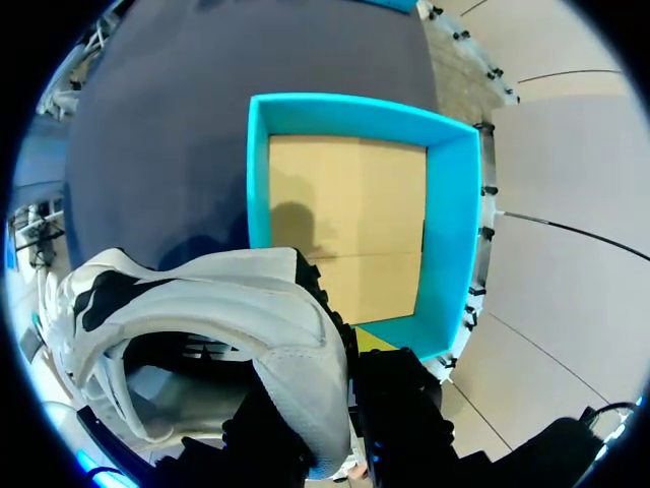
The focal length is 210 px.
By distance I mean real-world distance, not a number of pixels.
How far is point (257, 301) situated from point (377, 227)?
31.4 centimetres

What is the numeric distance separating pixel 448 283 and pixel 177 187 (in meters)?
0.497

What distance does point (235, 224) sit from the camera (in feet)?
1.059

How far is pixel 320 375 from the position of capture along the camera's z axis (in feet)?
0.224

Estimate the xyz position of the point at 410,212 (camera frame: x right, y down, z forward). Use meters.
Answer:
(0.134, -0.069, 0.380)

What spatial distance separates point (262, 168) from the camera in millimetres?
241

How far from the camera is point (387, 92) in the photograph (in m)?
0.317

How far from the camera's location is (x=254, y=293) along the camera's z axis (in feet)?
0.286

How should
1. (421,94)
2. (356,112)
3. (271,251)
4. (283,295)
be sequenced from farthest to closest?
(421,94), (356,112), (271,251), (283,295)

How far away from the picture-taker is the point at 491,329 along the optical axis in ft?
4.431

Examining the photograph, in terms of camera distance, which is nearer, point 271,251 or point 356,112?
point 271,251

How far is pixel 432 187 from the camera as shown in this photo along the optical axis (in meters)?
0.355

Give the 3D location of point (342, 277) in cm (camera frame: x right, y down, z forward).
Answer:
(0.7, 4.8, 38.3)

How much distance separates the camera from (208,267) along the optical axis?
10.8 cm

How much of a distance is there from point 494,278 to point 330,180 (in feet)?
5.421

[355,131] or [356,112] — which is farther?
[355,131]

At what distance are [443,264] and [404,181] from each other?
164 millimetres

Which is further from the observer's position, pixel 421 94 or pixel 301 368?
pixel 421 94

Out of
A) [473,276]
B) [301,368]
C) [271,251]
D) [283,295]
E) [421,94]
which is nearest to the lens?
[301,368]

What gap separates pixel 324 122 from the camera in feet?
0.822

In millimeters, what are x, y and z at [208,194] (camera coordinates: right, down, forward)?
(-216, -92, 299)

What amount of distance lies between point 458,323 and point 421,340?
81 mm

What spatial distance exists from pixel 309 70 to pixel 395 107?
20.9 cm
